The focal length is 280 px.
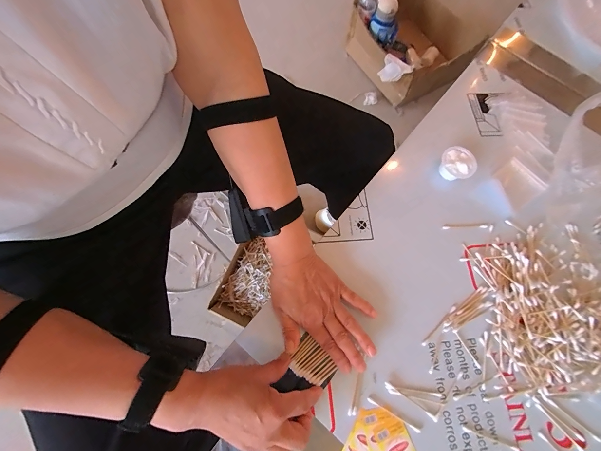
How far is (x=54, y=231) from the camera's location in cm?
27.7

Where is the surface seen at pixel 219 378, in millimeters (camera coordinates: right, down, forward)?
(-81, 154, 276)

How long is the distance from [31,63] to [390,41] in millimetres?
1113

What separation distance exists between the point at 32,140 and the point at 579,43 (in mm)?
924

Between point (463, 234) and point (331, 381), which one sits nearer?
point (331, 381)

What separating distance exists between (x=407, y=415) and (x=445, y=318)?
0.131 metres

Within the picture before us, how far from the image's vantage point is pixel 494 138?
477 mm

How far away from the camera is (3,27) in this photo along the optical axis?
0.134 meters

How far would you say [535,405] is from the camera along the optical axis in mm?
352

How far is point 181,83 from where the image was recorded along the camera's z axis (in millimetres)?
265

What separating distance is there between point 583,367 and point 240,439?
44.4 cm

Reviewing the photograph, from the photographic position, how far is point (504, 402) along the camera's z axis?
0.351 metres

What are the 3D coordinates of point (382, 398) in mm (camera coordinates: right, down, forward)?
(102, 216, 343)

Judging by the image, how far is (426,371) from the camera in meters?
0.357

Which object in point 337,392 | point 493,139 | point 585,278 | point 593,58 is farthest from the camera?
point 593,58

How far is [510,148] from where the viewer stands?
1.546 ft

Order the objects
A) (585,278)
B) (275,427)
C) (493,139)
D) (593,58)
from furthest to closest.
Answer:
(593,58) → (493,139) → (585,278) → (275,427)

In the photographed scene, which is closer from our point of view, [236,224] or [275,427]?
[275,427]

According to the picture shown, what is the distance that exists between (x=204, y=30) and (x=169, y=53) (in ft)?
0.106

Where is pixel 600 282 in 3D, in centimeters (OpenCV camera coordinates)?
(44.5, 8.4, 40.9)

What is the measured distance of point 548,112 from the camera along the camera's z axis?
0.500 meters

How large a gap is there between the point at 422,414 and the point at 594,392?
230 mm
